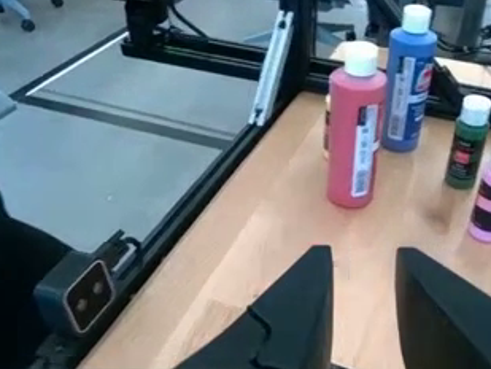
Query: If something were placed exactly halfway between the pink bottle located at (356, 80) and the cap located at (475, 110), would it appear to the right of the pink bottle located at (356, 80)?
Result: yes
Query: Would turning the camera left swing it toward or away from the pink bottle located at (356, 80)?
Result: away from
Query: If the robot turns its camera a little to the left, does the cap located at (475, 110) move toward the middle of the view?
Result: no
